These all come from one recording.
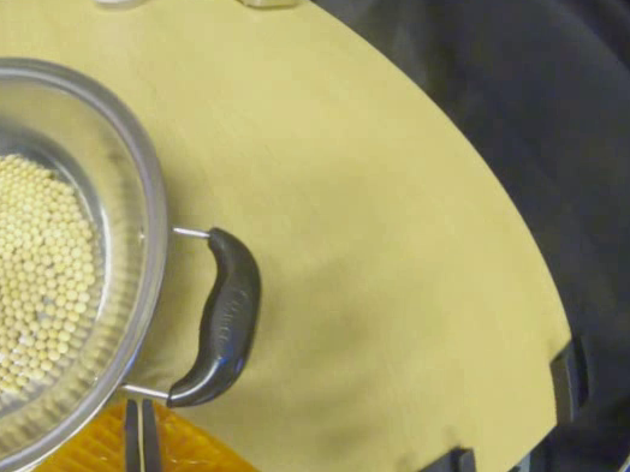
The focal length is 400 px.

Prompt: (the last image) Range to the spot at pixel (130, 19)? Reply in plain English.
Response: Roughly 324 millimetres from the viewpoint.

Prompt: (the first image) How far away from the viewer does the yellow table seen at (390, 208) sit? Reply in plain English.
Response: 291 millimetres, roughly.

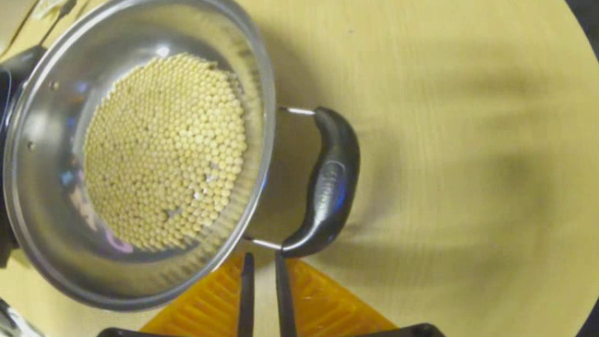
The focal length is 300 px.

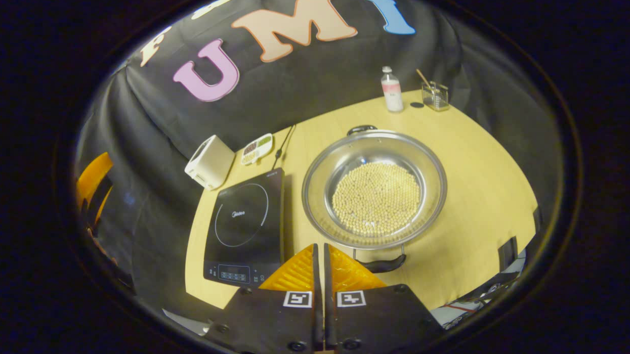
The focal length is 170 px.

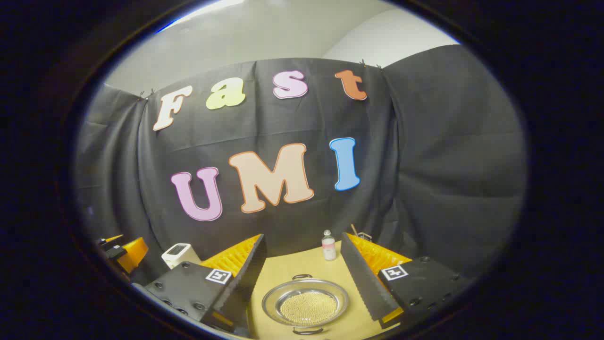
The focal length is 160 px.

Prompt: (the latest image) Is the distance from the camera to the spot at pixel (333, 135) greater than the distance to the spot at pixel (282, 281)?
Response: Yes

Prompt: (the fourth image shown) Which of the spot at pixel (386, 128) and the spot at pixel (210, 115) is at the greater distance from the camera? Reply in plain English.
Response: That would be the spot at pixel (386, 128).

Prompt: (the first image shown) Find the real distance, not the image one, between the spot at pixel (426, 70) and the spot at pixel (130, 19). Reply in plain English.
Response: Estimated: 619 millimetres.

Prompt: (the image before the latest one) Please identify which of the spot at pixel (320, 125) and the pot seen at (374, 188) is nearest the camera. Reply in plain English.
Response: It's the pot seen at (374, 188).

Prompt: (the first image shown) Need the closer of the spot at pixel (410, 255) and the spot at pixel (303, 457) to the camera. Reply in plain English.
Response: Going with the spot at pixel (303, 457).

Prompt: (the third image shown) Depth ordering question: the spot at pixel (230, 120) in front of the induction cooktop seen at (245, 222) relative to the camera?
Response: No

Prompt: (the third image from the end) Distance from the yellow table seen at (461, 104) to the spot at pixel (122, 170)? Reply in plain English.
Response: 290 millimetres

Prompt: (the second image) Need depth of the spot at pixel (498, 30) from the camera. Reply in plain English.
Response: Approximately 197 millimetres.

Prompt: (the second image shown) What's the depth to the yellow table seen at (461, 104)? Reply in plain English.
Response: It's about 196 millimetres away.

